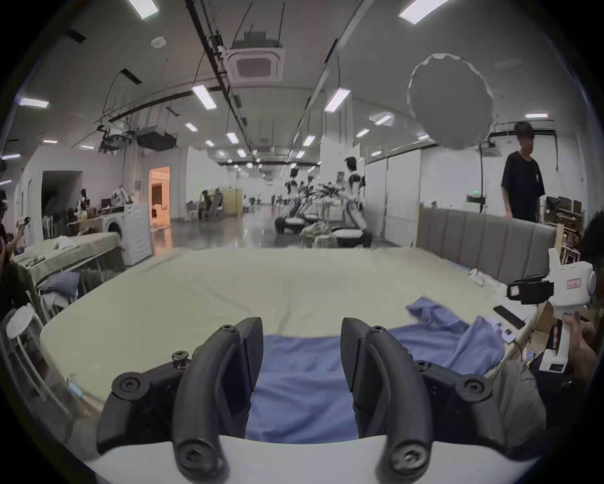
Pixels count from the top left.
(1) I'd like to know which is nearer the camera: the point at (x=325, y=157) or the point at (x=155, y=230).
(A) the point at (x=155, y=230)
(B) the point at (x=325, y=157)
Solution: A
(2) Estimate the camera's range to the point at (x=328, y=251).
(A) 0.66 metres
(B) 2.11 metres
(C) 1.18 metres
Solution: C
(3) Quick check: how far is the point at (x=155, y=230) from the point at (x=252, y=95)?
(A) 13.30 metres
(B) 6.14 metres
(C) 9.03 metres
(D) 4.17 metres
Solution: B
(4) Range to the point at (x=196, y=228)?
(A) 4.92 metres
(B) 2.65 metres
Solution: A
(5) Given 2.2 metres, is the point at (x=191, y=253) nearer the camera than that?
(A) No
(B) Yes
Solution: B
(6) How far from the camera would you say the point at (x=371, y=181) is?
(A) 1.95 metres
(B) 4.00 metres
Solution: B
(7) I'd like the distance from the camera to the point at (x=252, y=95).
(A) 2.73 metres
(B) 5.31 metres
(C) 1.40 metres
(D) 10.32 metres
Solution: B
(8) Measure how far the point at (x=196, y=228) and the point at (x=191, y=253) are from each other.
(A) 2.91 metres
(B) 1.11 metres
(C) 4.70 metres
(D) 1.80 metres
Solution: C
